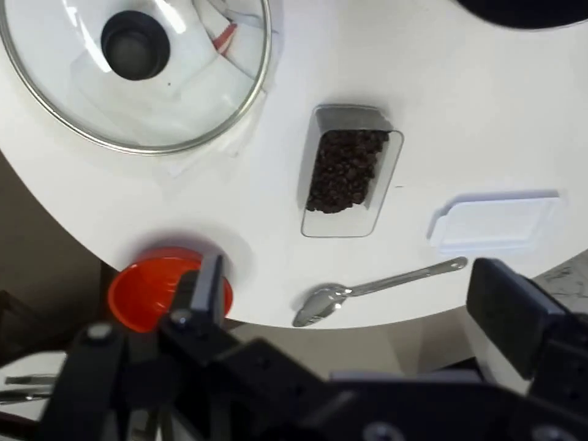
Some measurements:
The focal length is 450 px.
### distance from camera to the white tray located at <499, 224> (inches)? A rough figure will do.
27 in.

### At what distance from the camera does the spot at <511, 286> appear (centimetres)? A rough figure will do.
It's roughly 14 cm from the lens.

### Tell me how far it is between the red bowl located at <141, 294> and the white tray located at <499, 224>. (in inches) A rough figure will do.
Somewhere around 21 in.

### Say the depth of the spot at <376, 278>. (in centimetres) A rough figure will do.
The camera is 73 cm from the spot at <376, 278>.

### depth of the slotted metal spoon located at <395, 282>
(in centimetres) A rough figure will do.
74 cm or so.

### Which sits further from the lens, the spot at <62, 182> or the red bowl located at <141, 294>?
The red bowl located at <141, 294> is further away.

